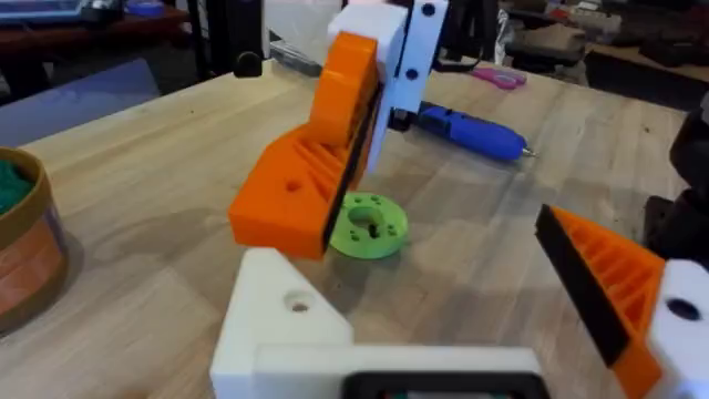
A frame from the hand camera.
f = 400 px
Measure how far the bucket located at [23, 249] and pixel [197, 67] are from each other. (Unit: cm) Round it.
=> 281 centimeters.
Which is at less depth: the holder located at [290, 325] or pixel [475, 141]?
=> The holder located at [290, 325].
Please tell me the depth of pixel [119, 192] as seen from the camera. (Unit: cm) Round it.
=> 45 centimeters.
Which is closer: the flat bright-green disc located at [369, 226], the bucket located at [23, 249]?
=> The bucket.
